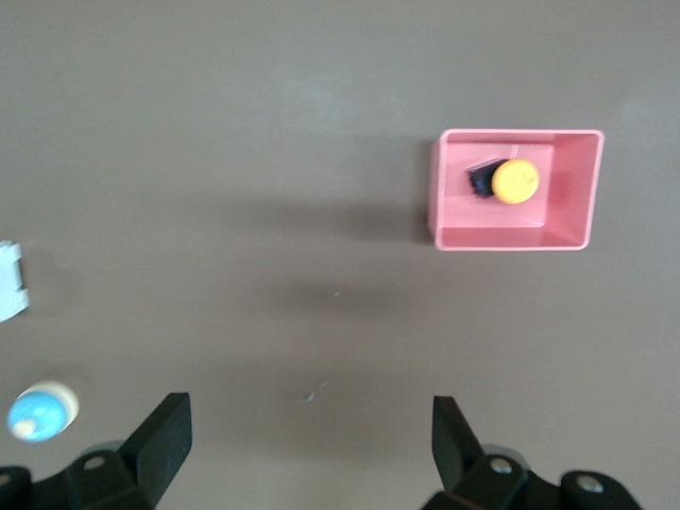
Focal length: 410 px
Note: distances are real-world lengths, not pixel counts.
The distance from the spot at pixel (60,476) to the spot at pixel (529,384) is 0.506 m.
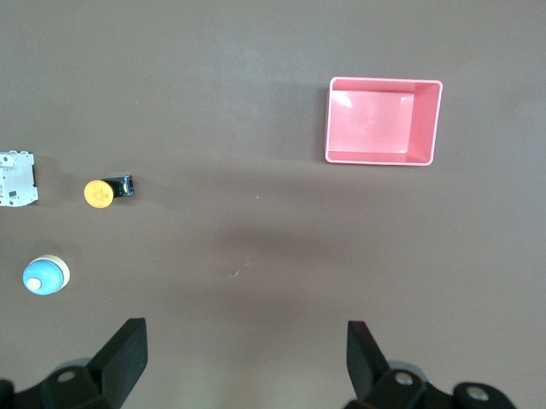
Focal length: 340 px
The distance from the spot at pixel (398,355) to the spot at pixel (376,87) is 0.463 m.
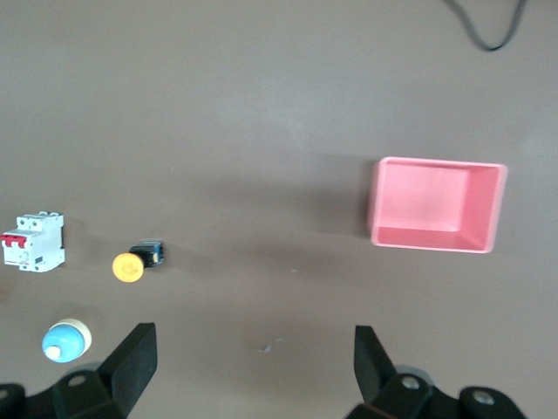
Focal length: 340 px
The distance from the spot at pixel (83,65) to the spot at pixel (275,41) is 0.267 m.
